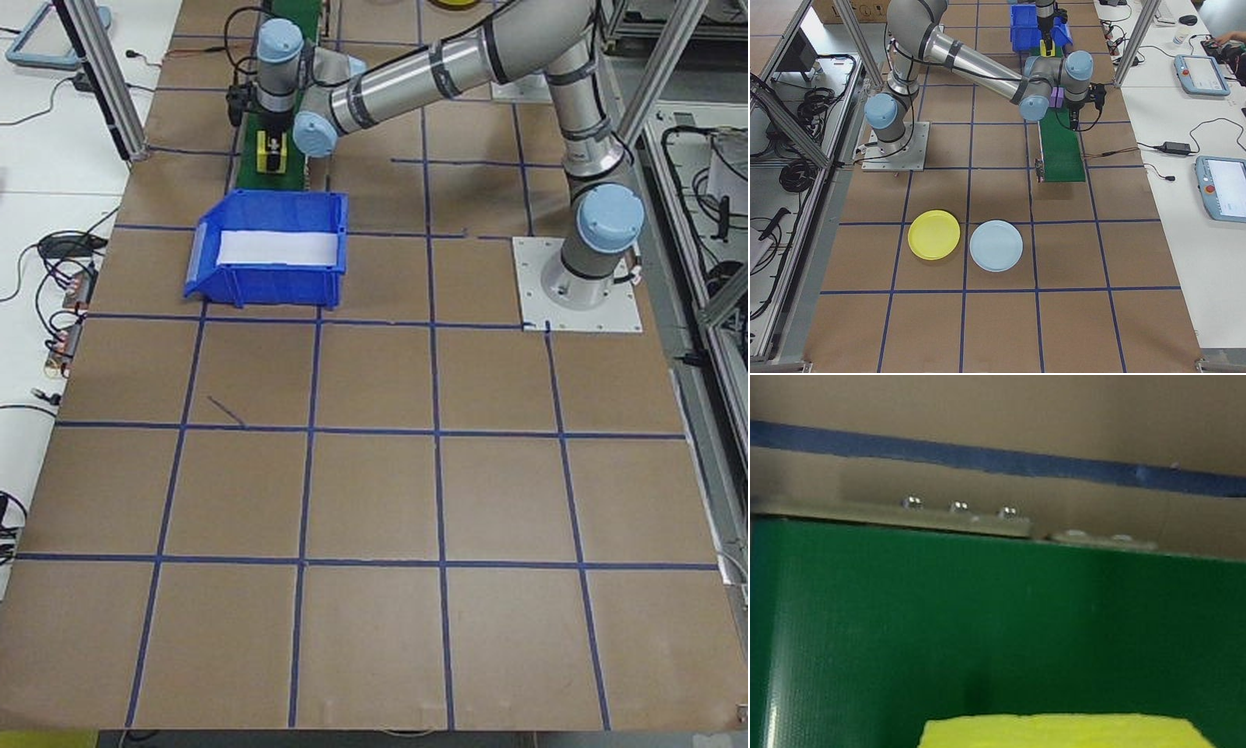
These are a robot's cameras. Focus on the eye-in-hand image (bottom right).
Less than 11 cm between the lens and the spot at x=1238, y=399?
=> no
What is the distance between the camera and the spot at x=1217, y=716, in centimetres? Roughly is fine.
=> 18 cm
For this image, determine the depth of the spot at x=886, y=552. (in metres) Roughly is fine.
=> 0.18 m
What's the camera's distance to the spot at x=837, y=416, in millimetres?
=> 249 mm
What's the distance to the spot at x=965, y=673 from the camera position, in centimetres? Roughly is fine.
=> 17 cm
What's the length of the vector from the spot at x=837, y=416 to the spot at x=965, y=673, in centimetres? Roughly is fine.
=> 12 cm
